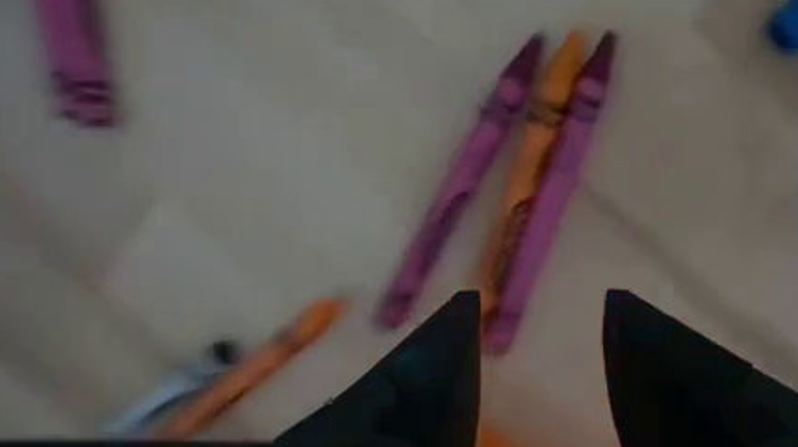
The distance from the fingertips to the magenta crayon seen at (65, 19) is 16.3 centimetres.
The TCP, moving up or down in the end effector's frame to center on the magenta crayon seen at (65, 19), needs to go 4.6 centimetres up.
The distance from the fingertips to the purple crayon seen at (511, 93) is 6.8 centimetres.
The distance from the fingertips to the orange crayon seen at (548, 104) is 6.5 centimetres.
